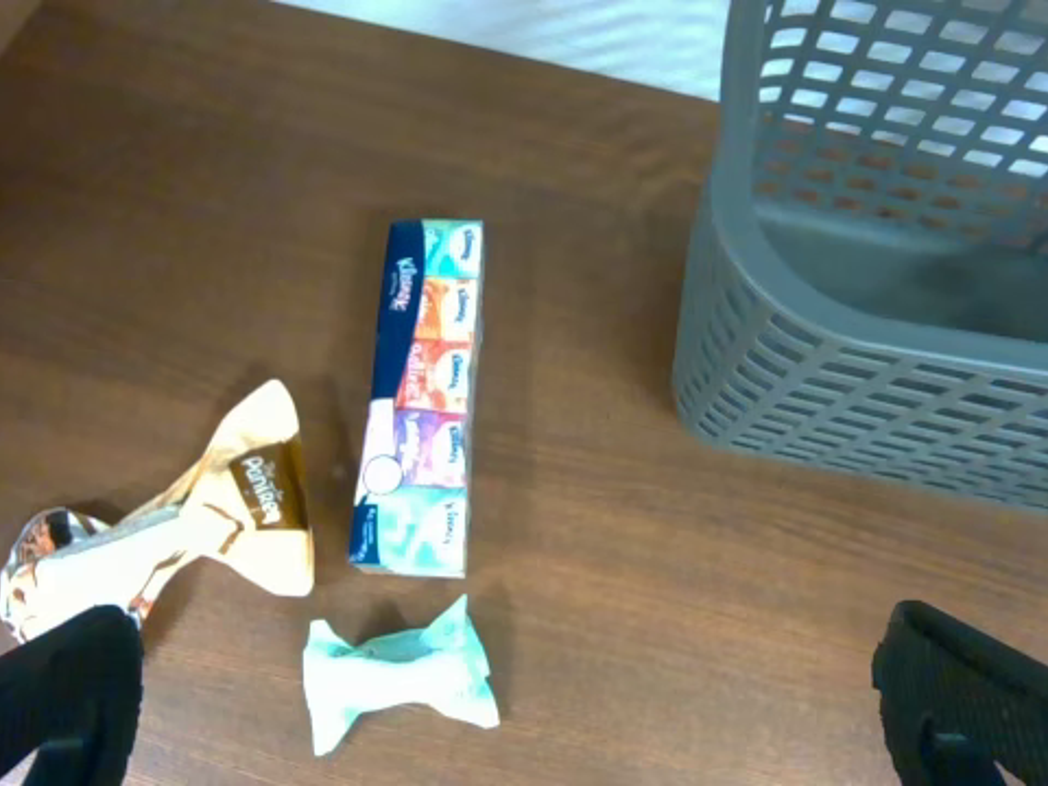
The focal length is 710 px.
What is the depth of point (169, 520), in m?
0.464
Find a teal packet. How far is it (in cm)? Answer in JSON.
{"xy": [418, 667], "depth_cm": 43.3}
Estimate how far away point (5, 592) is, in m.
0.449
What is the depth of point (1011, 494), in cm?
48.4
